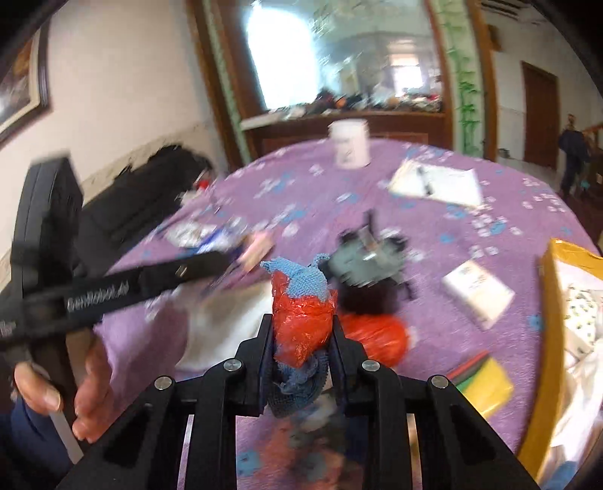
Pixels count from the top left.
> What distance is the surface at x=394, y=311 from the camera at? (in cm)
18.1
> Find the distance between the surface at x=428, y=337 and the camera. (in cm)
15.7
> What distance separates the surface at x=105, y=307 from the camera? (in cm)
7.3
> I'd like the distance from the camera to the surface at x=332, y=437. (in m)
0.095
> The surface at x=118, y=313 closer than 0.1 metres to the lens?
No
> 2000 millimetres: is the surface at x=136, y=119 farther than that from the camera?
No
